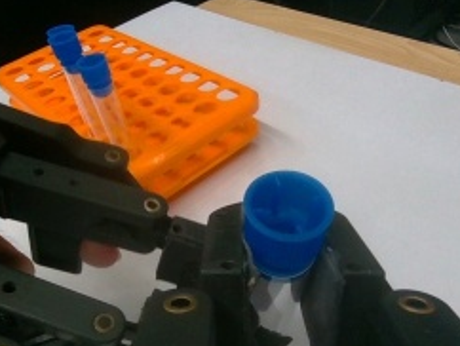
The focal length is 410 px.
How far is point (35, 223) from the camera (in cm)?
12.7
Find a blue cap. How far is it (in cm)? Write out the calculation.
Position in the image: (287, 223)
Edge pixels: (288, 172), (288, 280)
Size in pixels = 280 − 172 = 108 px
Real size ≈ 2.4 cm
Depth = focal length × real size / size in pixels = 410 × 2.4 / 108 = 9.1 cm
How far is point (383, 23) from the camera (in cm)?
143.1
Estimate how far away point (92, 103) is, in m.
0.245
